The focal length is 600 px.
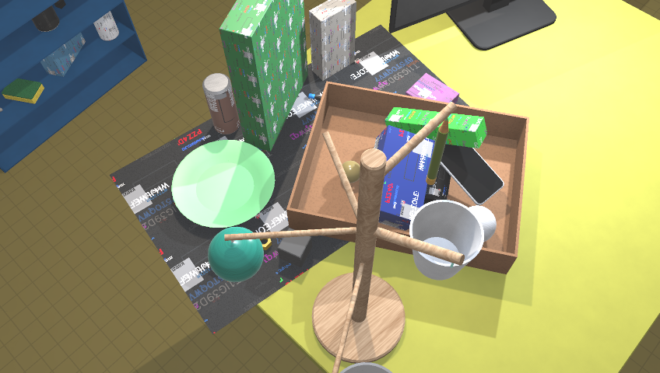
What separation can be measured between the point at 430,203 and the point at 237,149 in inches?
21.87

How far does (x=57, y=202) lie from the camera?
1.923 metres

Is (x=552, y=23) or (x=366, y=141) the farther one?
(x=552, y=23)

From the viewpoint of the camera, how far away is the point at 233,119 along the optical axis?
3.936 ft

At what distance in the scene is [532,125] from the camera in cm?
123.9

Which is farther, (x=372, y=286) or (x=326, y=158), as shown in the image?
(x=326, y=158)

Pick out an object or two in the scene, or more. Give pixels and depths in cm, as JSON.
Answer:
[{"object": "can", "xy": [221, 102], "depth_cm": 114.3}, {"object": "plate", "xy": [222, 183], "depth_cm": 116.9}, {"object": "ball", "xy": [235, 256], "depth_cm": 73.7}, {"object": "box", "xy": [265, 64], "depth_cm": 103.1}]

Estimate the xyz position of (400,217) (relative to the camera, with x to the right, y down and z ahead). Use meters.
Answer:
(0.120, 0.052, 1.027)

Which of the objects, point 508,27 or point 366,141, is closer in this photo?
point 366,141

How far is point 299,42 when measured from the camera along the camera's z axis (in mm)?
1184

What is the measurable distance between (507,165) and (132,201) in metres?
0.729

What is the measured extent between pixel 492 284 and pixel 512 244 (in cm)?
8.0

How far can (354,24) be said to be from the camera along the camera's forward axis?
1.233m

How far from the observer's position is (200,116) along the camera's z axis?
2.092 meters

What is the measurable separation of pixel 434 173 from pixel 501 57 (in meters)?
0.680

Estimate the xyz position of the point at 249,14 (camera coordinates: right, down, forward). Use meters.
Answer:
(-0.128, -0.275, 0.962)

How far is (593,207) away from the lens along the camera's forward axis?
114.0 centimetres

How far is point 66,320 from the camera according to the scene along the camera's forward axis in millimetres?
1724
